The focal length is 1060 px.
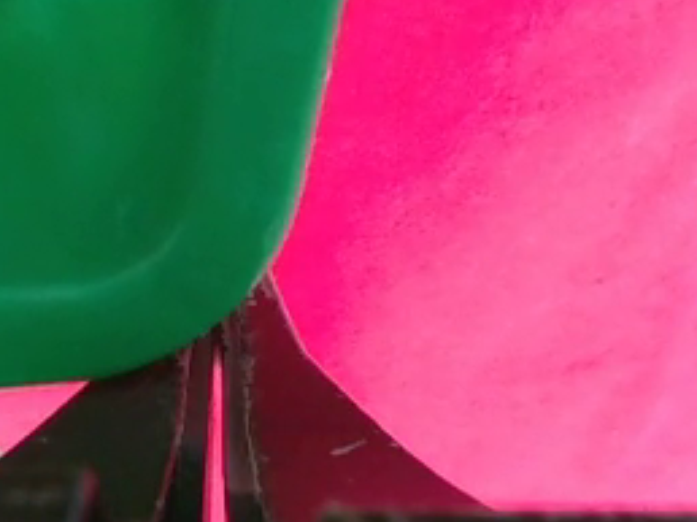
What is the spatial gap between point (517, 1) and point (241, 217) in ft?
0.29

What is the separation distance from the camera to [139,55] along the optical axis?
0.335 ft

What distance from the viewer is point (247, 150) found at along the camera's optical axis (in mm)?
89

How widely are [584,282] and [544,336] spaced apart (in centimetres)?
1.4

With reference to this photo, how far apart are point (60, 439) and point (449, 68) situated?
0.10 meters

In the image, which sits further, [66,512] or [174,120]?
[174,120]

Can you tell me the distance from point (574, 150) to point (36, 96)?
10.9 centimetres

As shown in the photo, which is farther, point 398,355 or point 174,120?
point 398,355

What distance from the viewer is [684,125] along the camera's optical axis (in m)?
0.20

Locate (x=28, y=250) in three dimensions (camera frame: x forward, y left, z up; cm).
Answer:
(9.1, 2.8, 0.1)

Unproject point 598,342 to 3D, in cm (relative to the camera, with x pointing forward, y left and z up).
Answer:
(22.3, -4.9, -1.6)

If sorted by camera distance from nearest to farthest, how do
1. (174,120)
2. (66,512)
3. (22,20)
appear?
(66,512), (174,120), (22,20)

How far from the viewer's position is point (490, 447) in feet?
0.76

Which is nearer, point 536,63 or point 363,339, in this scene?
point 536,63

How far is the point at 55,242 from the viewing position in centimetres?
9.2

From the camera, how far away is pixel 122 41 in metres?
0.11

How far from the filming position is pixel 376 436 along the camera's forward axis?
0.09 metres

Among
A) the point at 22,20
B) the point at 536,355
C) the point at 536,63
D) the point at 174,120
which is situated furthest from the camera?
the point at 536,355

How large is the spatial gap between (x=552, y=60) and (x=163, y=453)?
0.376 feet

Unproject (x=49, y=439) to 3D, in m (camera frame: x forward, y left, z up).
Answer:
(0.085, 0.024, -0.014)

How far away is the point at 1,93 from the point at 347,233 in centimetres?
8.1

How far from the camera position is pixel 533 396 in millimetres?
225

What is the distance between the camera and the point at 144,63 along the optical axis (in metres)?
0.10
